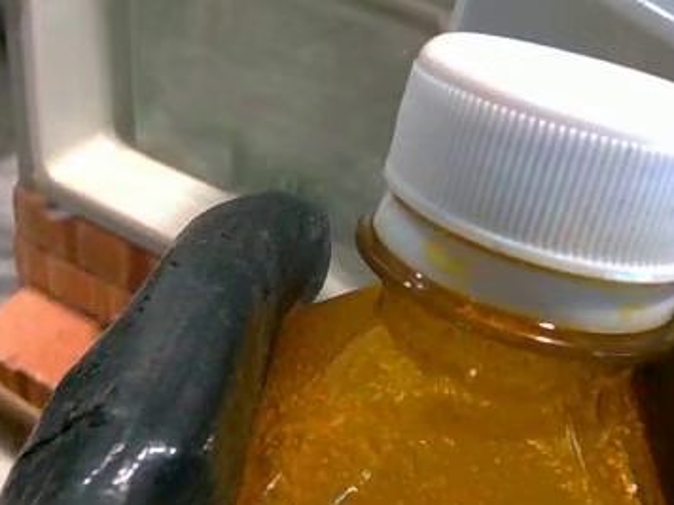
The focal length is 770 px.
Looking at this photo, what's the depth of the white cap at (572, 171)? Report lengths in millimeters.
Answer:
58 millimeters.
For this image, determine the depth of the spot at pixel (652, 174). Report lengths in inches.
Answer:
2 inches.
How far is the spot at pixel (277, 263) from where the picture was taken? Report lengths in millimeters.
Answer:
73 millimeters.
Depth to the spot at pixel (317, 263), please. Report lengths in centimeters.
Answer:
8 centimeters.
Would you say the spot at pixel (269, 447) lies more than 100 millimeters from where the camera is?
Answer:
No.
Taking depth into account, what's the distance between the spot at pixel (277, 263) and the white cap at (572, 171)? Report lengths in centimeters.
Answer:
3 centimeters.
